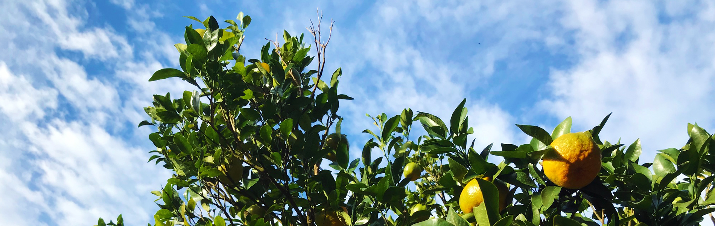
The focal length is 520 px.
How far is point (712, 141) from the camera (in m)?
0.72
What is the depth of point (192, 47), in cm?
96.1
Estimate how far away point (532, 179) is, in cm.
79.0
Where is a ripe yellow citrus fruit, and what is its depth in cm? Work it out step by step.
Position in the image: (572, 160)
Endpoints: (550, 179), (595, 141)
Size in the image = √((595 − 550)² + (179 − 141)²) = 59 px
Real size ≈ 8.2 cm
Depth = focal length × real size ÷ size in the image = 520 × 8.2 ÷ 59 = 72.3 cm
